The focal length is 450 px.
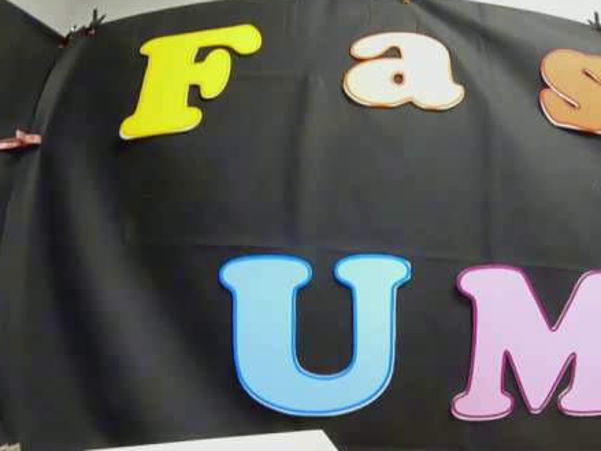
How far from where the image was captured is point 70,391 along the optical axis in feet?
2.469

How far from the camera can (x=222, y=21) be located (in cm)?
94.2

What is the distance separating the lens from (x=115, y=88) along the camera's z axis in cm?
92.7

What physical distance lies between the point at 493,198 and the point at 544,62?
398mm

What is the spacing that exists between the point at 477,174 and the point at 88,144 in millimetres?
807

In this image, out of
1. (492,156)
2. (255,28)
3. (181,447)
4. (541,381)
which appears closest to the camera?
(181,447)

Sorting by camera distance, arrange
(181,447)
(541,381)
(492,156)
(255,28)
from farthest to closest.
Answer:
(255,28) → (492,156) → (541,381) → (181,447)

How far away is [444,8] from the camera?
0.863 meters

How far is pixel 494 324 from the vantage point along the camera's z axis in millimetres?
689

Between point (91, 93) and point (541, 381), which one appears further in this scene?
point (91, 93)

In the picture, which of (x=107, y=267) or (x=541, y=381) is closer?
(x=541, y=381)

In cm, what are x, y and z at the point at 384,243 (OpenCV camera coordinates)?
(14.6, 3.3, 76.2)

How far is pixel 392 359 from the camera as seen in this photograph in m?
0.702

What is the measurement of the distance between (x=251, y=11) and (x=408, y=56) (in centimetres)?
39.2

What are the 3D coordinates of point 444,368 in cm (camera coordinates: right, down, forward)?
(25.0, 27.3, 68.9)

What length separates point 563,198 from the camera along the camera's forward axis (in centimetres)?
71.8

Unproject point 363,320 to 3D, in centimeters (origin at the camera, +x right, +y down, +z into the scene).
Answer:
(10.7, 18.2, 72.4)

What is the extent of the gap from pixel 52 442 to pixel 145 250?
504 millimetres

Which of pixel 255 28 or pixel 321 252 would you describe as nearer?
pixel 321 252

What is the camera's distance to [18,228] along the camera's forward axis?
0.822 m

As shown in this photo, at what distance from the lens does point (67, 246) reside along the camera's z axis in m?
0.813

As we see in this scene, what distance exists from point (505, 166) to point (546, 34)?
421 mm

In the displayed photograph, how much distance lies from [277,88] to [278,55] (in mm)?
102
